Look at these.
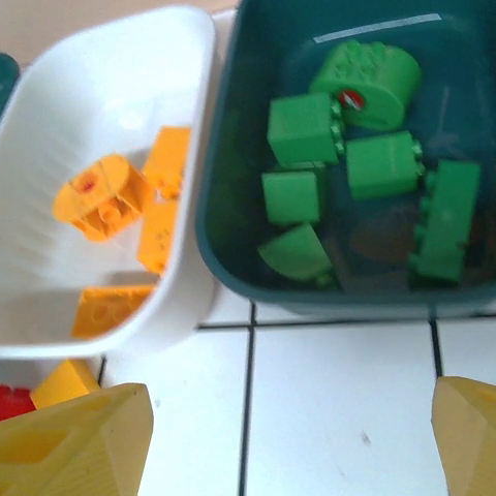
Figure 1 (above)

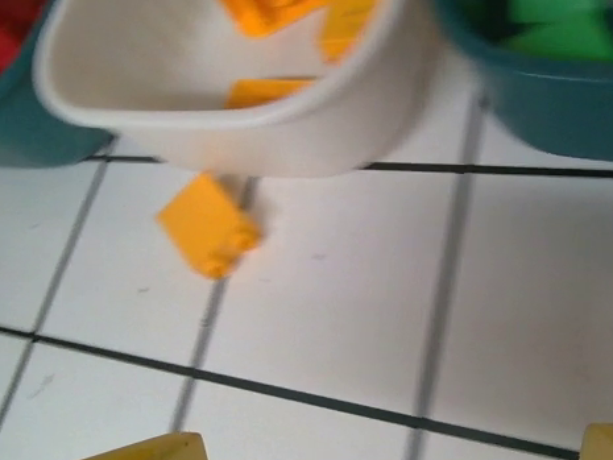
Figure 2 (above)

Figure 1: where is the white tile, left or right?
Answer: Right.
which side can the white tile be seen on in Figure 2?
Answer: Right.
